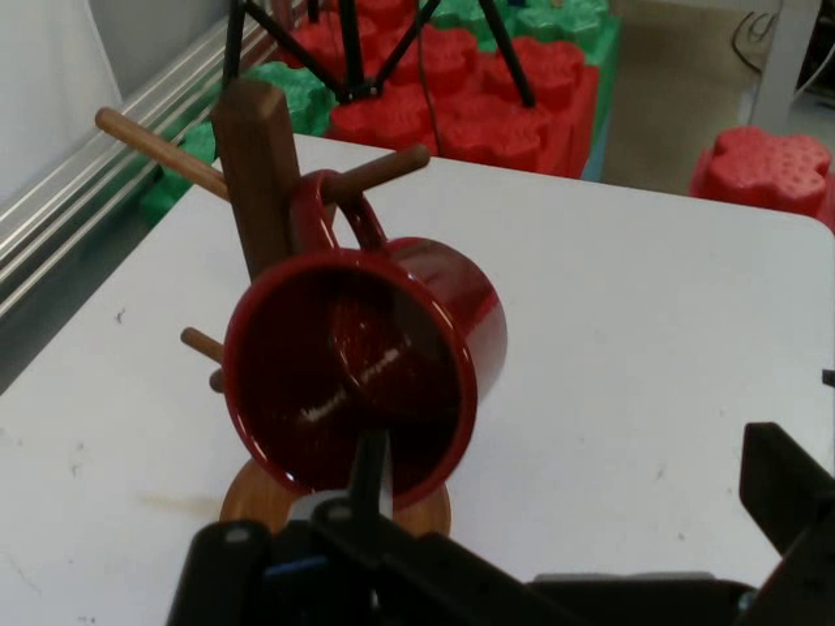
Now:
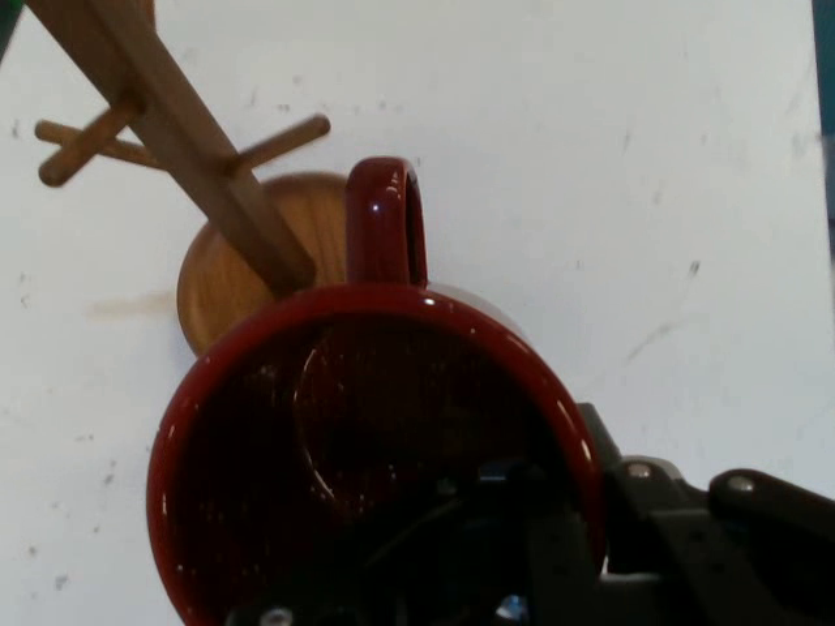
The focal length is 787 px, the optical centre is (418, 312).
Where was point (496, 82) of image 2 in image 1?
[552, 392]
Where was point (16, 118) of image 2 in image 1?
[124, 306]
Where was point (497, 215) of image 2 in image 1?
[533, 510]
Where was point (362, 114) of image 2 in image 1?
hidden
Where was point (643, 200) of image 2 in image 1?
[669, 534]
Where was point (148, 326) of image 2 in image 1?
[182, 525]
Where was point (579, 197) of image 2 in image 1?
[611, 515]
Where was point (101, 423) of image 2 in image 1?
[107, 609]
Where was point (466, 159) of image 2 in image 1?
[513, 451]
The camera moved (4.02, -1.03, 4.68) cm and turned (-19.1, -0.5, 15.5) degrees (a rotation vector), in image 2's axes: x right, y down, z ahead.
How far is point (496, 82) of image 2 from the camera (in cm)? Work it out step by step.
In image 1: (552, 392)
Lens distortion: small
Corrected for the turn = (552, 392) rotated by (19.1, 0.5, -15.5) degrees = (544, 88)
Disparity in x = 544 - 496 = 48 px
Pixels from centre = 544 - 418 = 126 px
Depth = (focal length * move right - pixels from centre * move ahead) / disparity = (787 * 4.02 - 126 * 4.68) / 48 = (3163.74 - 589.68) / 48 = 2574.06 / 48 = 53.6 cm
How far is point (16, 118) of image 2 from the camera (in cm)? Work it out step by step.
In image 1: (124, 306)
Lens distortion: small
Corrected for the turn = (124, 306) rotated by (19.1, 0.5, -15.5) degrees = (93, 121)
Disparity in x = 93 - 16 = 77 px
Pixels from centre = 93 - 418 = -325 px
Depth = (focal length * move right - pixels from centre * move ahead) / disparity = (787 * 4.02 - (-325) * 4.68) / 77 = (3163.74 - (-1521)) / 77 = 4684.74 / 77 = 60.8 cm
